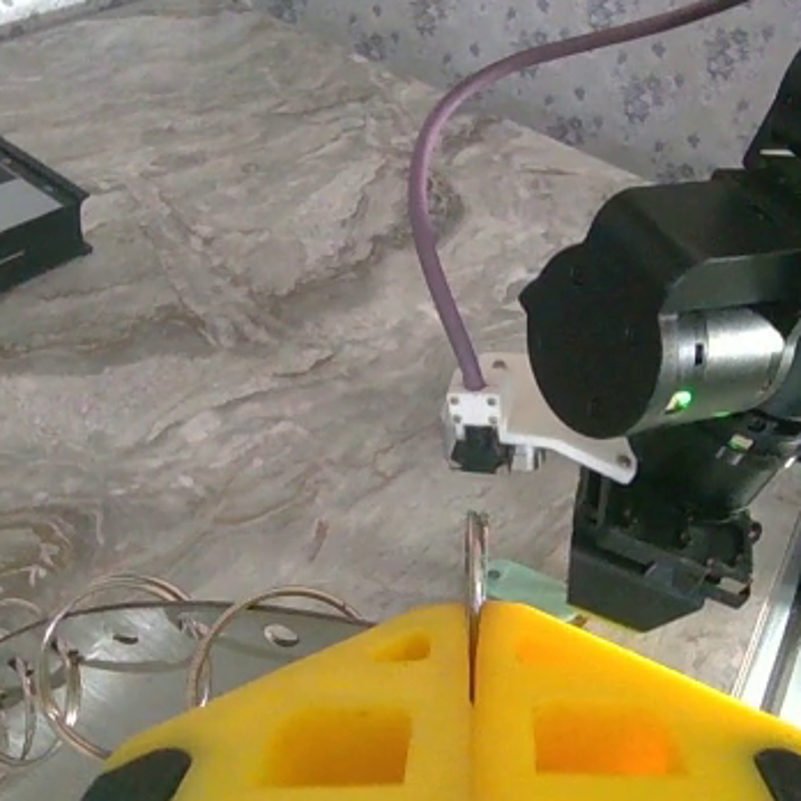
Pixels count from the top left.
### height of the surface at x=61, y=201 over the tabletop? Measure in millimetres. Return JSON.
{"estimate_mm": 40}

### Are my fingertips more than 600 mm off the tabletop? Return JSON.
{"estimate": false}

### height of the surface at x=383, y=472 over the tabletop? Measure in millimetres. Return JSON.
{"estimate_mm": 0}

